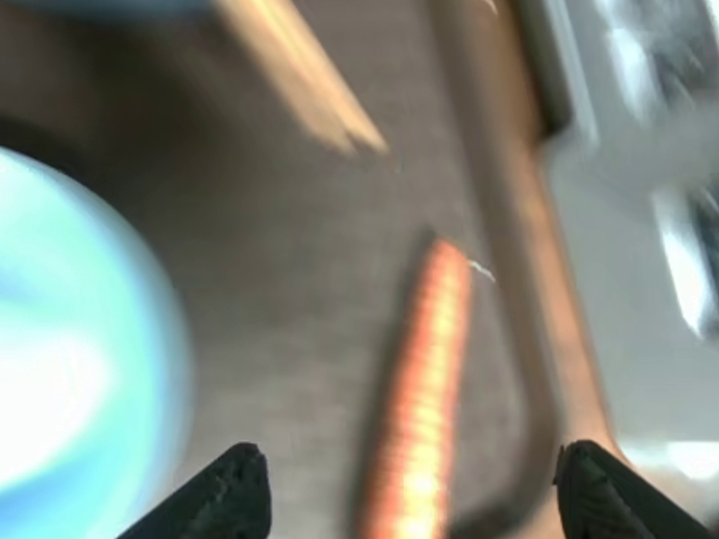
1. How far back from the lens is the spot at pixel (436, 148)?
That's 26.0 cm.
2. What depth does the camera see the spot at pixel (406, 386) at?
Looks like 23.5 cm.
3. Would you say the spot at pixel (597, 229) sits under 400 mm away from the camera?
Yes.
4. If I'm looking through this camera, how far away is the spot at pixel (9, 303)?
Roughly 18.2 cm.
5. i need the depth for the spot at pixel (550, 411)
25.6 cm from the camera.
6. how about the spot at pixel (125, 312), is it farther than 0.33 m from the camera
No.
